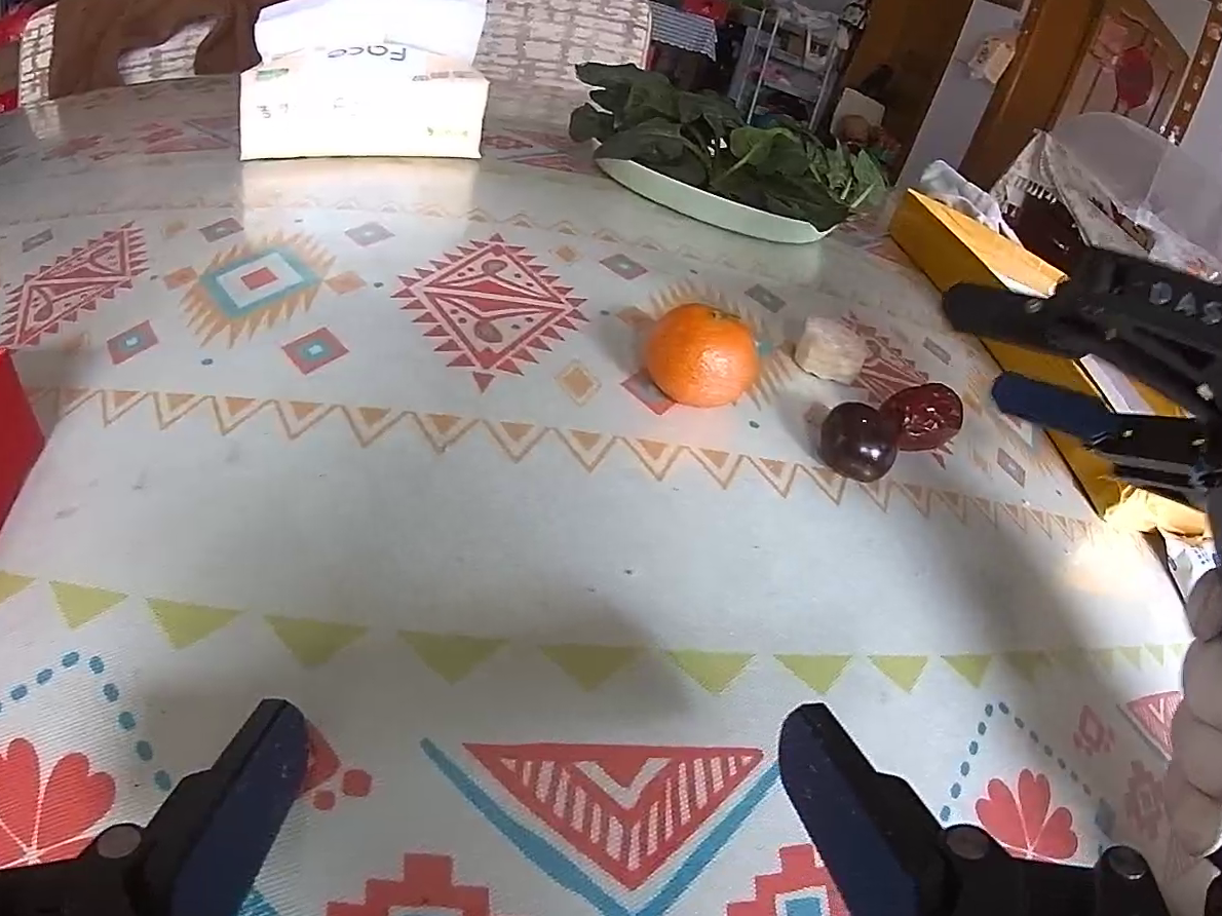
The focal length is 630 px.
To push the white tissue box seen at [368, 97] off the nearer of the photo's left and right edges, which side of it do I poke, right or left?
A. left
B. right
B
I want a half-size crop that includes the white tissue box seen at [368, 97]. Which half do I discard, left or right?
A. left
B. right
B
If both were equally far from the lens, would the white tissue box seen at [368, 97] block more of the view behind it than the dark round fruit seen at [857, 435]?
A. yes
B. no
A
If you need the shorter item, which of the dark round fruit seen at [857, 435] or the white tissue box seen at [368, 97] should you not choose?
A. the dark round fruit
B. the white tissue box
B
